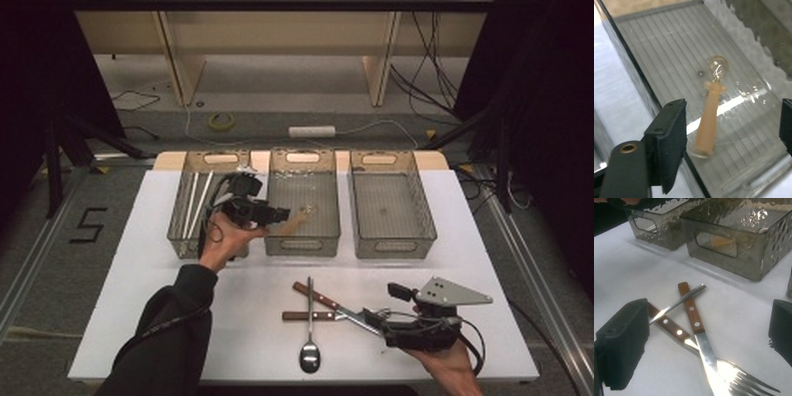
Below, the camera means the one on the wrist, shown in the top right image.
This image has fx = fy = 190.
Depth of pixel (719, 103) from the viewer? The camera is 222 mm from pixel (719, 103).
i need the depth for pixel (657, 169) It's roughly 71 mm from the lens.
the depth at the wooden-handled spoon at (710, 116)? I'd estimate 196 mm.
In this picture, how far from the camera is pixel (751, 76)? That's 244 mm.
